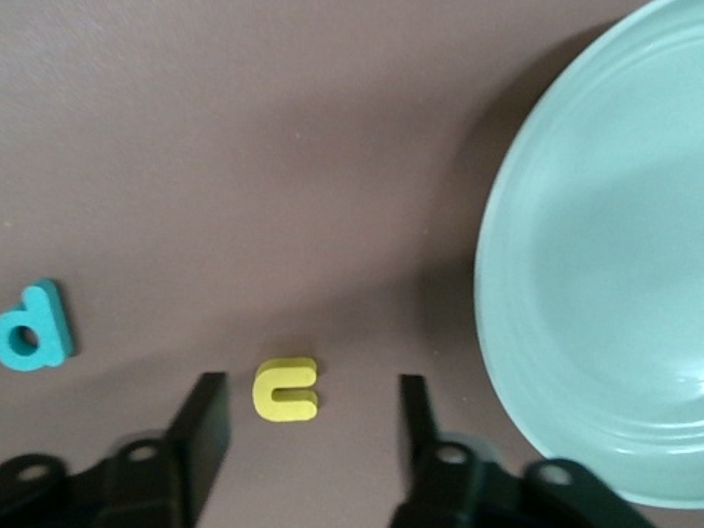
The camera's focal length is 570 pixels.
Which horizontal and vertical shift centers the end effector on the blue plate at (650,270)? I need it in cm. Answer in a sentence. Move 12.5 centimetres right and 2.6 centimetres up to align with the blue plate.
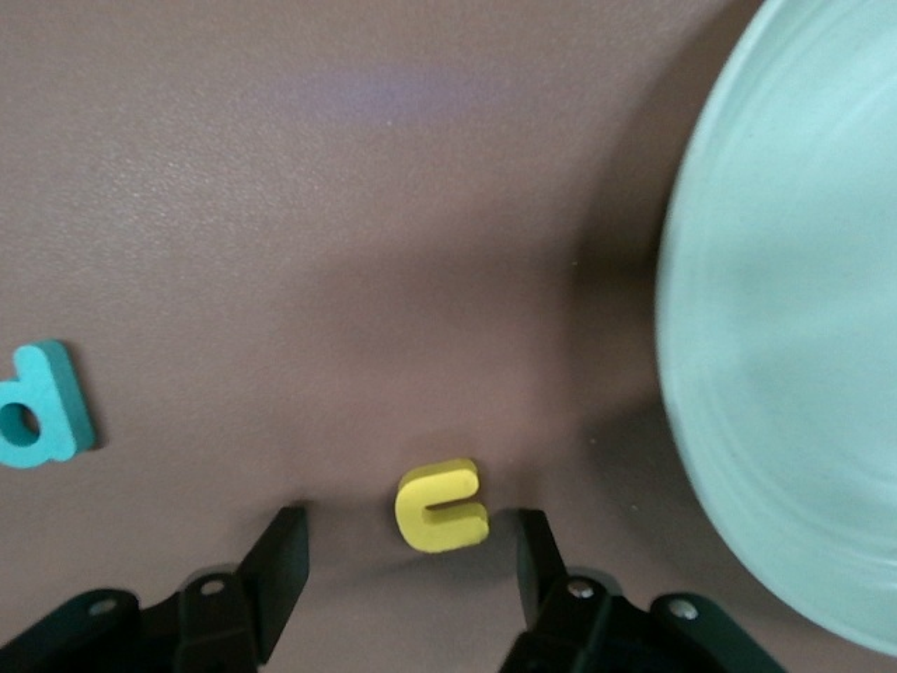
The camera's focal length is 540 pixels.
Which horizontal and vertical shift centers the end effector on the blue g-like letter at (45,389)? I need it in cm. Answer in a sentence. Move 9.4 centimetres left and 4.9 centimetres up to align with the blue g-like letter at (45,389).
